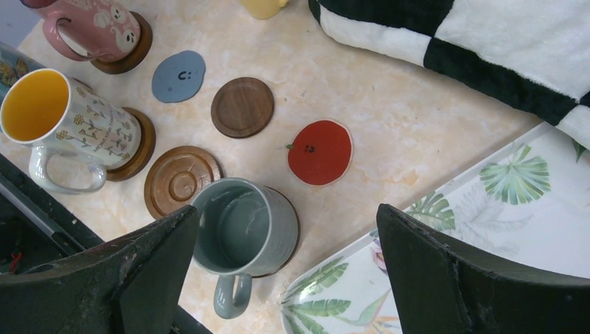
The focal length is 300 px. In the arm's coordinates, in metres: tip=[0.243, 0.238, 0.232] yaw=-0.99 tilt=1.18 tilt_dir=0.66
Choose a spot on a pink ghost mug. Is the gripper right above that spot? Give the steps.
Pink ghost mug: pixel (97, 22)
Spot straight below the gripper: (322, 242)
Error right in the picture ≈ -0.282 m
Error up in the picture ≈ 0.276 m
Picture right, in the arm's axes = (cos(yaw), sin(yaw)) = (cos(-0.99), sin(-0.99)) = (0.549, -0.836)
Picture up, in the arm's axes = (-sin(yaw), cos(yaw)) = (0.836, 0.549)
Move = error right * picture right + error up * picture up = -0.282 * (0.549, -0.836) + 0.276 * (0.836, 0.549) = (0.076, 0.387) m
New position = tip + move = (0.243, 0.238) + (0.076, 0.387) = (0.319, 0.625) m
Length of the move = sqrt(0.076^2 + 0.387^2) = 0.394 m
Lined up (within 0.02 m)? 0.394 >= 0.02, so no
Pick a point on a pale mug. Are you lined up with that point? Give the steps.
Pale mug: pixel (248, 225)
Spot straight below the gripper: (322, 242)
Error right in the picture ≈ -0.089 m
Error up in the picture ≈ 0.020 m
Picture right, in the arm's axes = (cos(yaw), sin(yaw)) = (cos(-0.99), sin(-0.99)) = (0.549, -0.836)
Picture up, in the arm's axes = (-sin(yaw), cos(yaw)) = (0.836, 0.549)
Move = error right * picture right + error up * picture up = -0.089 * (0.549, -0.836) + 0.020 * (0.836, 0.549) = (-0.032, 0.085) m
New position = tip + move = (0.243, 0.238) + (-0.032, 0.085) = (0.211, 0.323) m
Length of the move = sqrt((-0.032)^2 + 0.085^2) = 0.091 m
Lined up (within 0.02 m)? 0.091 >= 0.02, so no
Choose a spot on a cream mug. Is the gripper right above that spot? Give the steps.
Cream mug: pixel (52, 104)
Spot straight below the gripper: (322, 242)
Error right in the picture ≈ -0.307 m
Error up in the picture ≈ 0.154 m
Picture right, in the arm's axes = (cos(yaw), sin(yaw)) = (cos(-0.99), sin(-0.99)) = (0.549, -0.836)
Picture up, in the arm's axes = (-sin(yaw), cos(yaw)) = (0.836, 0.549)
Move = error right * picture right + error up * picture up = -0.307 * (0.549, -0.836) + 0.154 * (0.836, 0.549) = (-0.040, 0.341) m
New position = tip + move = (0.243, 0.238) + (-0.040, 0.341) = (0.203, 0.579) m
Length of the move = sqrt((-0.040)^2 + 0.341^2) = 0.343 m
Lined up (within 0.02 m)? 0.343 >= 0.02, so no
